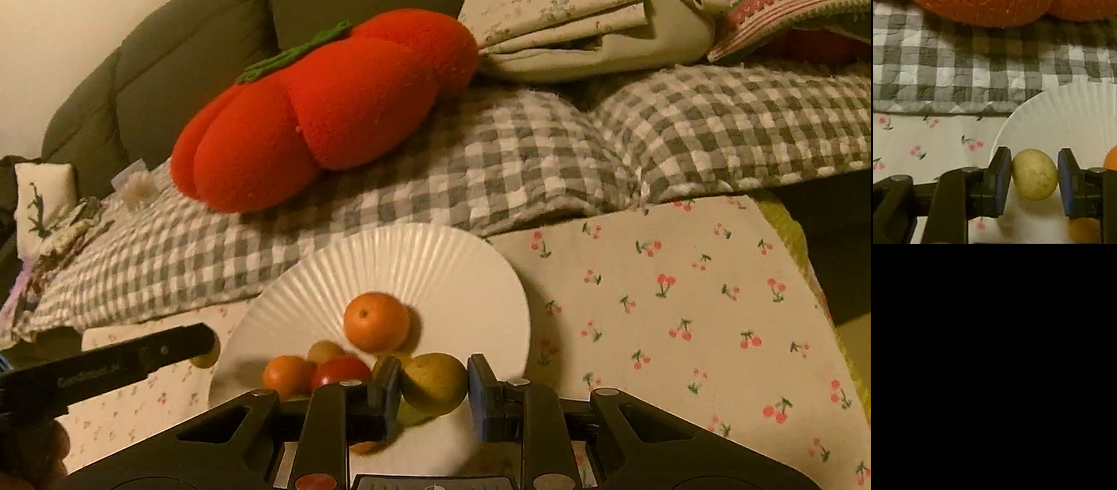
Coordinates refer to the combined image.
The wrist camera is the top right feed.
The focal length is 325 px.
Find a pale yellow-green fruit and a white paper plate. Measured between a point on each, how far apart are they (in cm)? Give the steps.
Pale yellow-green fruit: at (1035, 174), depth ≈ 14.9 cm
White paper plate: at (1083, 108), depth ≈ 27.2 cm
Offset across the image ≈ 4.5 cm
Depth offset = 27.2 - 14.9 = 12.3 cm
Total distance = √(offset across the image² + depth offset²) = √(4.5² + 12.3²) = 13.1 cm
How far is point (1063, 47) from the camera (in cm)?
31.4
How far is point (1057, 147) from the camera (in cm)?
24.3
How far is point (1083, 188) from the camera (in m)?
0.106
